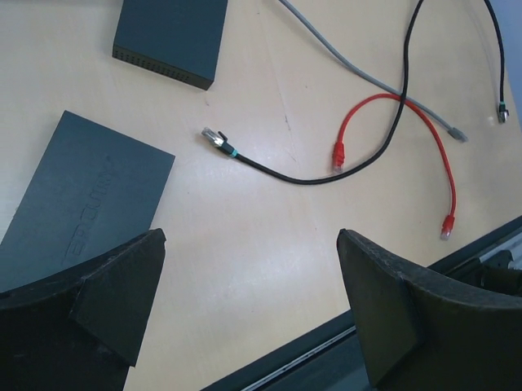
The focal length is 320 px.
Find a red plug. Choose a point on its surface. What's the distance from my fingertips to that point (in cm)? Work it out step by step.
Where the fingertips would meet: at (250, 234), depth: about 14.9 cm
Red plug: at (339, 147), depth: about 42.1 cm
Ahead = object depth - fingertip depth = 42.1 - 14.9 = 27.2 cm
Right of the fingertips: about 10.7 cm
Down from the fingertips: about -8.6 cm
Straight-line distance = sqrt(ahead^2 + right^2 + down^2) = sqrt(27.2^2 + 10.7^2 + (-8.6)^2) = 30.5 cm
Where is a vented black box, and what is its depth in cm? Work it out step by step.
Location: (167, 37)
Opposite edges: (118, 27), (220, 45)
Size in pixels = sqrt((220 - 118)^2 + (45 - 27)^2) = 104 px
Physical size: about 9.9 cm
Depth = focal length * physical size / size in pixels = 320 * 9.9 / 104 = 30.5 cm
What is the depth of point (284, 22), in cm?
41.2
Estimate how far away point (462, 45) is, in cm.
60.8
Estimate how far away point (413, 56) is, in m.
0.531
